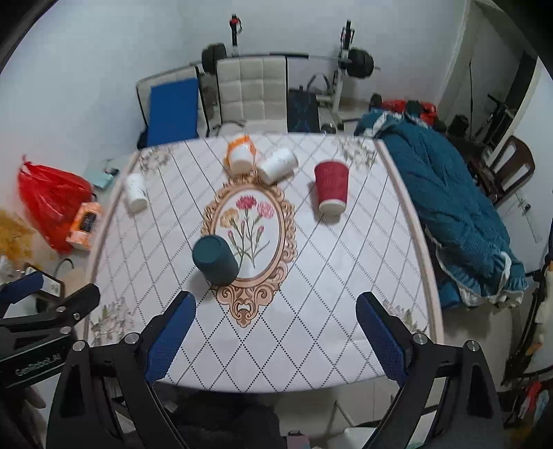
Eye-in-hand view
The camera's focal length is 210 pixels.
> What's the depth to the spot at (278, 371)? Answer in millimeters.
329 mm
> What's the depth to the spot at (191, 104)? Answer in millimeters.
918 mm
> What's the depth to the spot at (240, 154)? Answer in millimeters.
497 mm
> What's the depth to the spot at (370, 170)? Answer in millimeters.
562 mm
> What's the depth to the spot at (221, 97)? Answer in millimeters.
1022 mm
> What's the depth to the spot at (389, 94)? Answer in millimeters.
1870 mm
